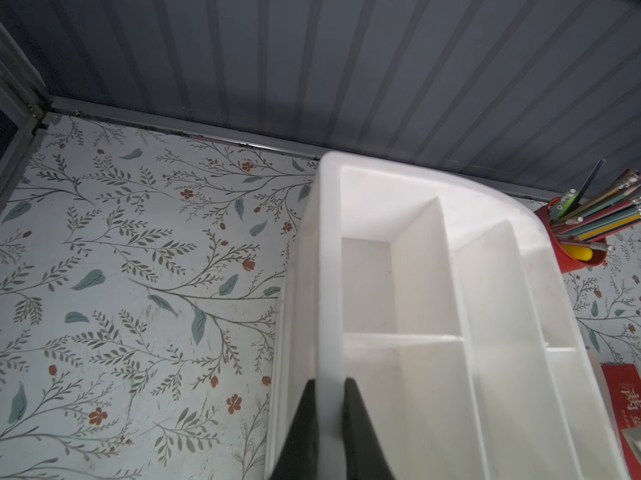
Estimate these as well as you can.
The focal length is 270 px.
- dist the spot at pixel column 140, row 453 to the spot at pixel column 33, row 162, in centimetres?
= 35.4
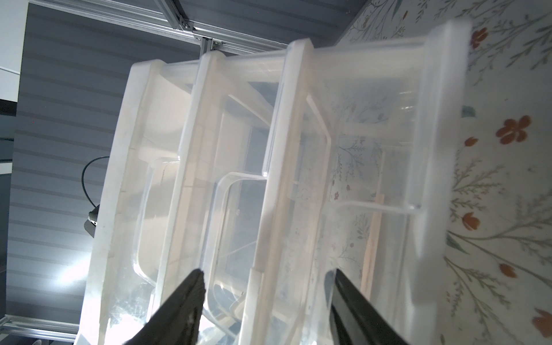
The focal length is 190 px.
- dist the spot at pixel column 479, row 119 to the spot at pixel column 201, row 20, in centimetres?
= 69.3
